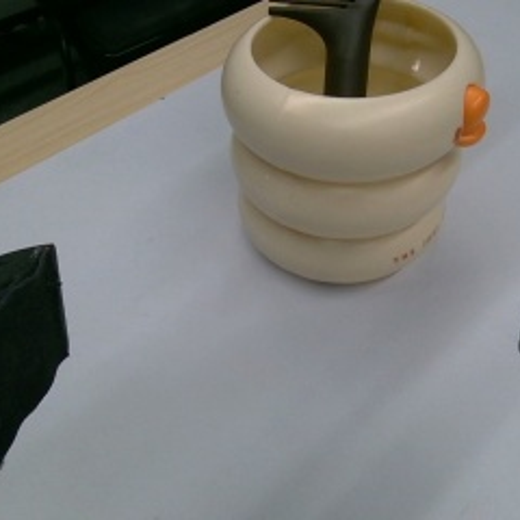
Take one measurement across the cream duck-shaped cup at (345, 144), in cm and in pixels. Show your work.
True size: about 10.0 cm
Edge pixels: (231, 162), (484, 124)
Size in the image = sqrt((484 - 231)^2 + (162 - 124)^2) = 256 px
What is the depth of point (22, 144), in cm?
35.4
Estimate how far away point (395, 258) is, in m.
0.211
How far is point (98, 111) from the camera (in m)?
0.374
